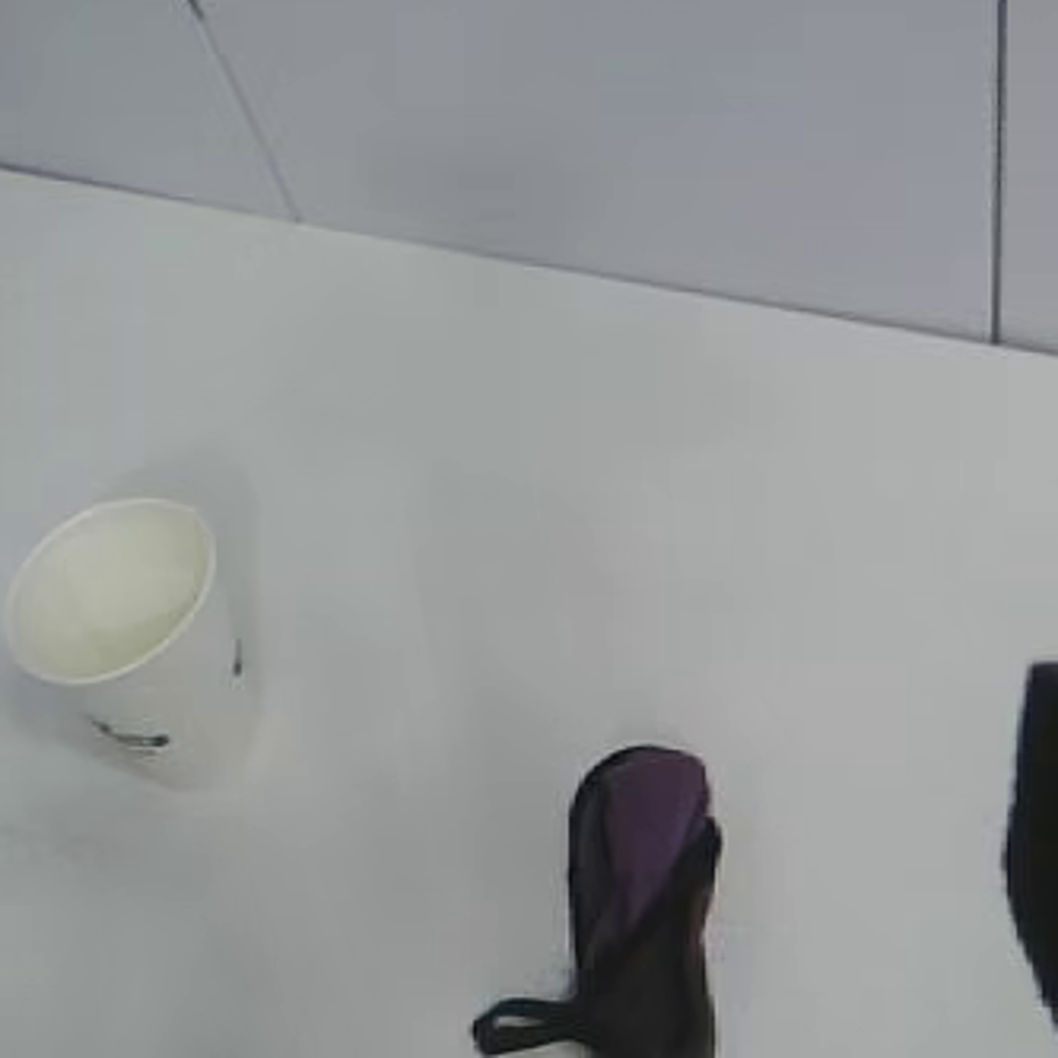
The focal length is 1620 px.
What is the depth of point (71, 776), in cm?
69.8
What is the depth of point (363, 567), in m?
0.749
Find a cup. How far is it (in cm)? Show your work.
Location: (119, 617)
Opposite edges: (89, 511), (161, 781)
Apparent span = √((161 - 89)² + (781 - 511)²) = 279 px
Actual span ≈ 11.7 cm
Depth = focal length × actual span / apparent span = 1620 × 11.7 / 279 = 67.9 cm
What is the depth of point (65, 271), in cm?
94.8
